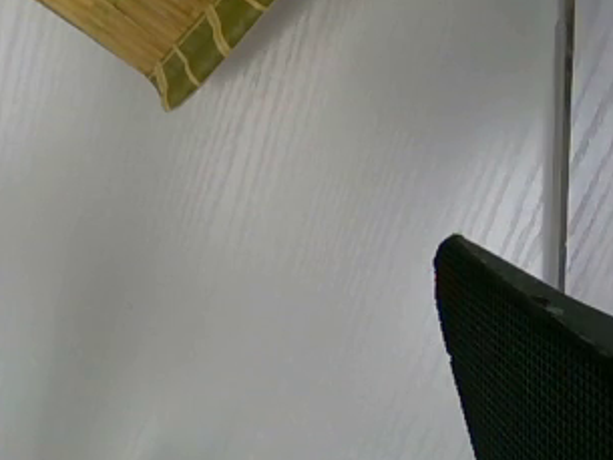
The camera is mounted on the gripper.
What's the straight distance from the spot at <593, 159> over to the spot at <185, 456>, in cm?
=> 20.9 cm
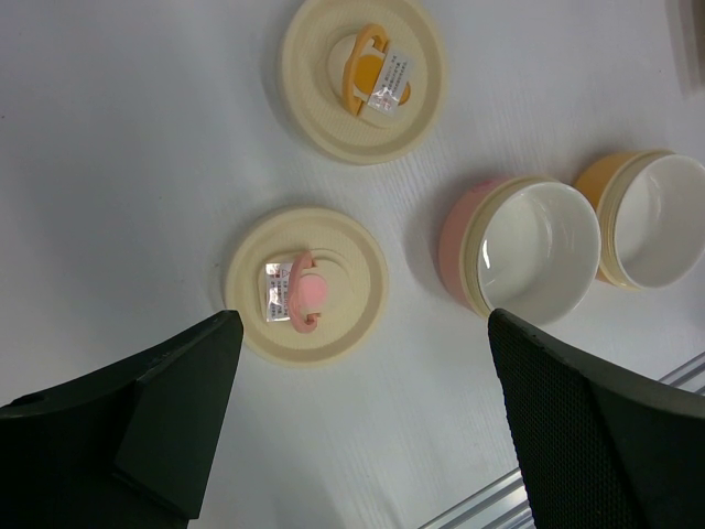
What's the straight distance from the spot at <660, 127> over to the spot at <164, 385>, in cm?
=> 46.0 cm
